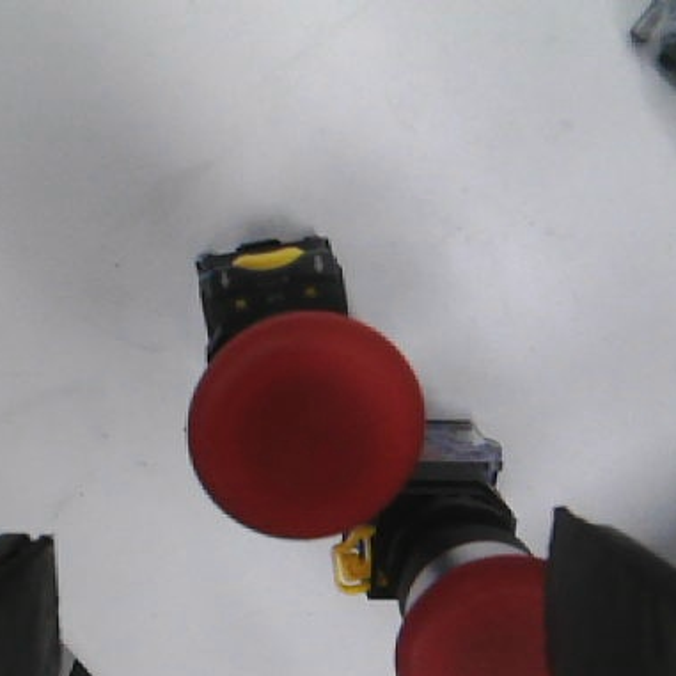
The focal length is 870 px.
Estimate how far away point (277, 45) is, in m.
0.188
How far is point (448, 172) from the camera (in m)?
0.201
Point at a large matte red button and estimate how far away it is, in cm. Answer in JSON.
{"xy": [306, 408], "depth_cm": 13.7}
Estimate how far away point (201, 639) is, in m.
0.235
